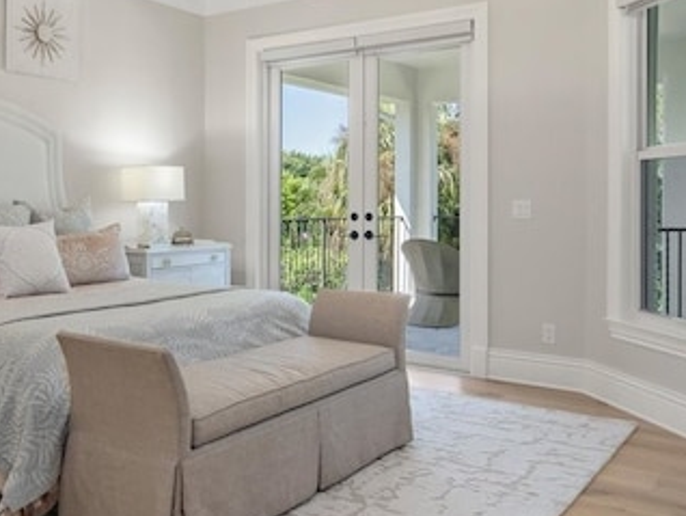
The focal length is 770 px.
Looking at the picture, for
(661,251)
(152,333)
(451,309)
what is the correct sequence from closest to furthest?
(152,333) → (661,251) → (451,309)

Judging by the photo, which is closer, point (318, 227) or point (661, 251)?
point (661, 251)

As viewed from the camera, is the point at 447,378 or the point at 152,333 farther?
the point at 447,378

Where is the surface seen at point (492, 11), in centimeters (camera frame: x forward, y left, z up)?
(466, -90, 150)

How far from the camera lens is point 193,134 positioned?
5792 mm

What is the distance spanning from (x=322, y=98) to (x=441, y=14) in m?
1.07

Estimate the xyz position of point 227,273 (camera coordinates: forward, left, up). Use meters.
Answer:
(5.47, 0.83, -0.10)

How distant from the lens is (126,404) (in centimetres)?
229

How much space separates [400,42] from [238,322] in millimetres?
2559

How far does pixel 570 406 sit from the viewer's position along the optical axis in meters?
4.24

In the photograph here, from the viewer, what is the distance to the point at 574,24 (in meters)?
4.42

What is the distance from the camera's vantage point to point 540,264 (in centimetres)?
463

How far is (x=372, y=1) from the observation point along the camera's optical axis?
200 inches

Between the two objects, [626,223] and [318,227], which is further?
[318,227]

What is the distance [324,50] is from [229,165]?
116 centimetres

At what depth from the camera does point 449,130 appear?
16.3 feet

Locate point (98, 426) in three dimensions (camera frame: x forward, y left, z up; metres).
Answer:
(2.37, 0.76, -0.52)

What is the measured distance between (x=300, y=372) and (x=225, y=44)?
3609 millimetres

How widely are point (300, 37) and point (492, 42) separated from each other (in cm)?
141

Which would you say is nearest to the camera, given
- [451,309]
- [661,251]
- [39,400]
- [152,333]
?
[39,400]

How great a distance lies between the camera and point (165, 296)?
349 centimetres

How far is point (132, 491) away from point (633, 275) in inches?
114

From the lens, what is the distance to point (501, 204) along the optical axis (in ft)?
15.5
